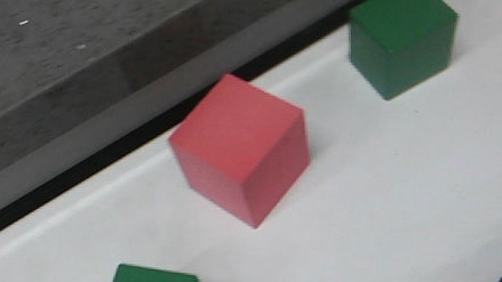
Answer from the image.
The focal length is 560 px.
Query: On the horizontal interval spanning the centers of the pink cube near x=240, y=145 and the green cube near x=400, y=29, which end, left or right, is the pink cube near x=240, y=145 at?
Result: left
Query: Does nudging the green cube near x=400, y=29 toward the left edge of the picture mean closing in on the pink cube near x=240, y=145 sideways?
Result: yes
